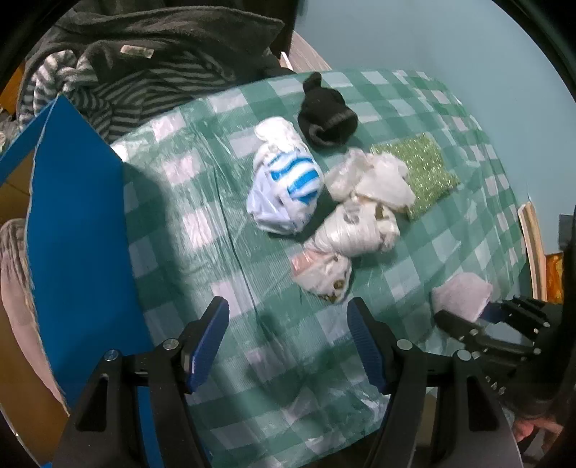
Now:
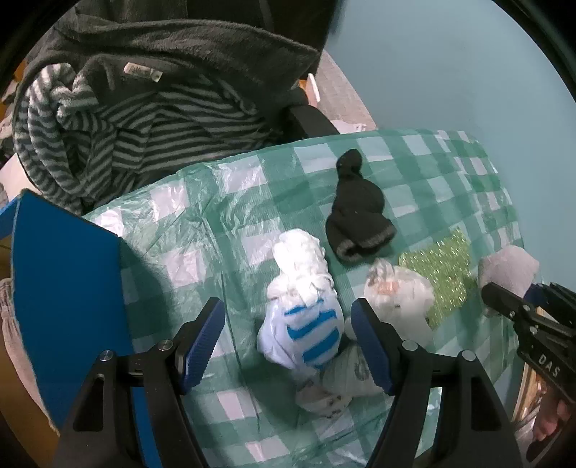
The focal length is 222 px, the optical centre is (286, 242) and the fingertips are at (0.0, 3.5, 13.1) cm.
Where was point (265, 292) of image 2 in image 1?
[252, 172]
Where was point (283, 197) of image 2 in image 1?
[262, 111]
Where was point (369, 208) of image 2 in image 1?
[329, 99]
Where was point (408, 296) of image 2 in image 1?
[381, 160]
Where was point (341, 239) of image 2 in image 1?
[310, 124]
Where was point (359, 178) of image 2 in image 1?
[320, 87]
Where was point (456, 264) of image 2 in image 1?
[427, 157]
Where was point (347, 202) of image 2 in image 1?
[311, 99]
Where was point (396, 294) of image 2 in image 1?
[369, 161]
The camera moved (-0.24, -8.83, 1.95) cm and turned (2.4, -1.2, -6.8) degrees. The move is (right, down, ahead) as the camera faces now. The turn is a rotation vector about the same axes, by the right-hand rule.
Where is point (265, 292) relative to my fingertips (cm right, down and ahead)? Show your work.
Same point in image 1: (252, 172)
Lens distortion: small
Corrected for the turn = (252, 172) rotated by (-2.4, 1.2, 6.8) degrees = (265, 179)
Parallax in y = 179 − 292 = -113 px
Pixels from centre = 179 − 242 = -63 px
Depth = (focal length × move down − pixels from centre × move ahead) ÷ parallax = (222 × (-8.83) − (-63) × 1.95) ÷ (-113) = (-1960.26 − (-122.85)) ÷ (-113) = -1837.41 ÷ (-113) = 16.3 cm
Right of the camera = (x − centre x) × depth ÷ focal length = (265 − 286) × 16.3 ÷ 222 = -1.5 cm
Down from the camera = (y − centre y) × depth ÷ focal length = (292 − 242) × 16.3 ÷ 222 = 3.7 cm
From the fingertips = (right, down, depth) − fingertips = (-1.5, 3.7, 16.3) − (0.0, 3.5, 13.1) = (-1.5, 0.2, 3.2) cm
Between the fingers? no
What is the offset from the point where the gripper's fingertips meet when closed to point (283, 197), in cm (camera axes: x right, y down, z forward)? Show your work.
Same point in image 1: (262, 111)
Lens distortion: too large to triangulate
Depth by eye ≈ 18.0 cm
Right of the camera = (x − centre x) × depth ÷ focal length = (283 − 286) × 18.0 ÷ 222 = -0.2 cm
Down from the camera = (y − centre y) × depth ÷ focal length = (197 − 242) × 18.0 ÷ 222 = -3.6 cm
From the fingertips = (right, down, depth) − fingertips = (-0.2, -3.6, 18.0) − (0.0, 3.5, 13.1) = (-0.2, -7.1, 4.9) cm
Between the fingers? no
